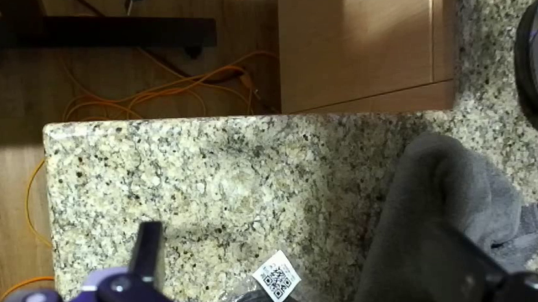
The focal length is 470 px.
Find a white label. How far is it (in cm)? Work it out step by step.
Location: (277, 276)
Opposite edges: (266, 262), (290, 292)
Apparent size = √((290 - 266)² + (292 - 262)²) = 38 px
Actual size ≈ 4.9 cm
Depth = focal length × actual size / apparent size = 470 × 4.9 / 38 = 60.6 cm
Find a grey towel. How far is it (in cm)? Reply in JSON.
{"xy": [450, 187], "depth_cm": 61.2}
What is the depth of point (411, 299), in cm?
62.3
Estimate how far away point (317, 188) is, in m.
0.620
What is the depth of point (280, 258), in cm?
59.6
